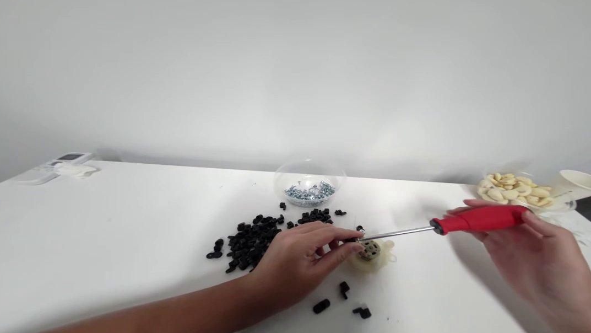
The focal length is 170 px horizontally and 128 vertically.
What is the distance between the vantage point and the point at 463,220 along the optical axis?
18.8 cm

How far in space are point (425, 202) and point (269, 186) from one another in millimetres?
332

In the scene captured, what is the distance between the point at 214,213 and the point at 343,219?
235mm

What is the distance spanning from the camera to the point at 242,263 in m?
0.276

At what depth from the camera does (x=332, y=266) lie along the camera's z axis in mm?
203

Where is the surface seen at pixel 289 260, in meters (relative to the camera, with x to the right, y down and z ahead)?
(-0.005, 0.133, 0.196)

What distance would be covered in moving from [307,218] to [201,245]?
16.8cm

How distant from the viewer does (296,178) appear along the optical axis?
406 mm

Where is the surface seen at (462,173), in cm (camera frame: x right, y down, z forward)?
(48.3, 2.9, 43.3)

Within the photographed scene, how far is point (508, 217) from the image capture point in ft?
0.570

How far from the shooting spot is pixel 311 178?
401mm

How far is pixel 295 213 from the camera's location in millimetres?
333

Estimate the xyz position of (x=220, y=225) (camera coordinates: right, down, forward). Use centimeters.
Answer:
(-12.4, 13.1, 32.8)

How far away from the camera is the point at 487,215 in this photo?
0.182 meters

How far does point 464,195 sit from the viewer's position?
332mm
